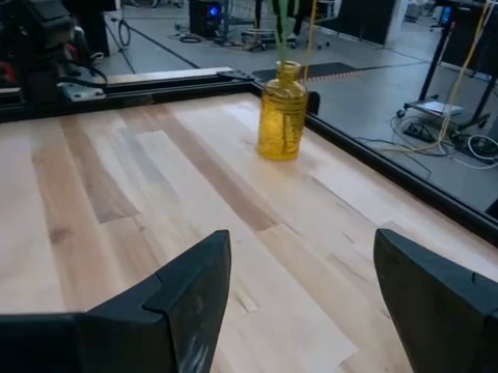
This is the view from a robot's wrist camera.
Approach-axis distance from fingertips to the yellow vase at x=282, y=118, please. 36.4 cm.
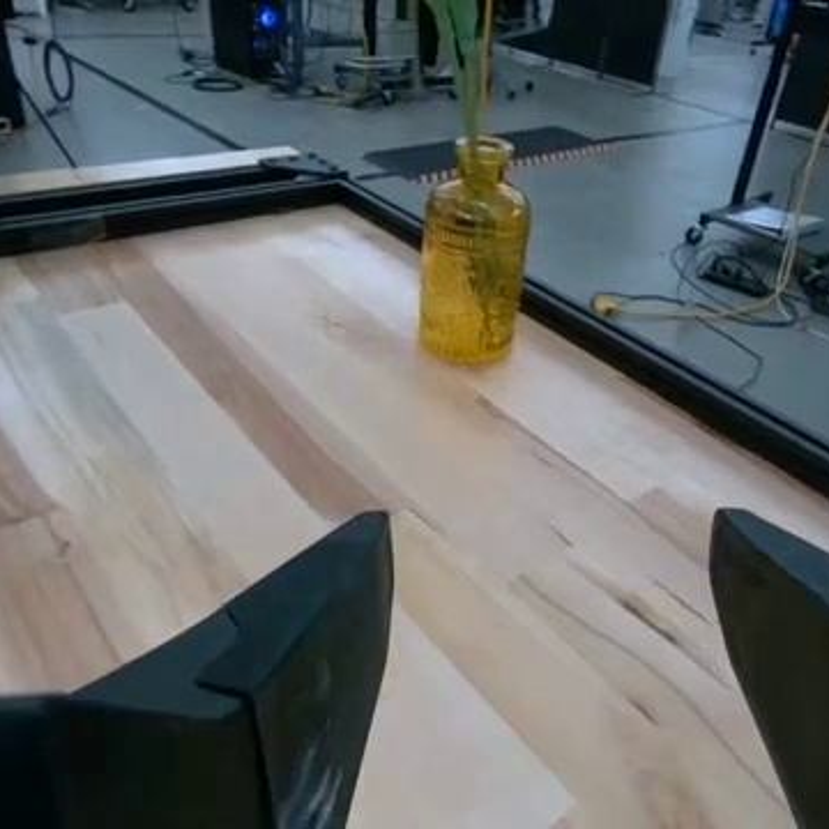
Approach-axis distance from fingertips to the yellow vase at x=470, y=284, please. 35.0 cm.
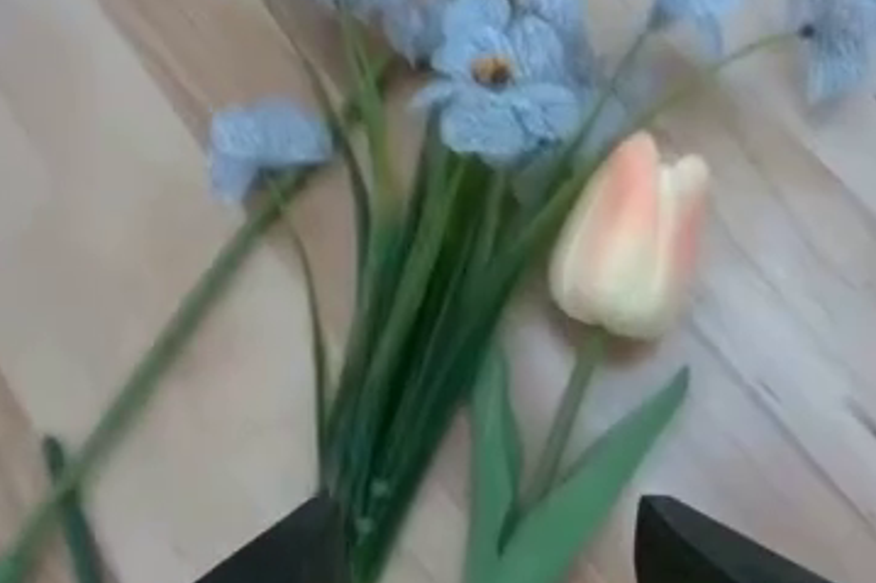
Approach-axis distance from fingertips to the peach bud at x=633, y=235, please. 9.3 cm.
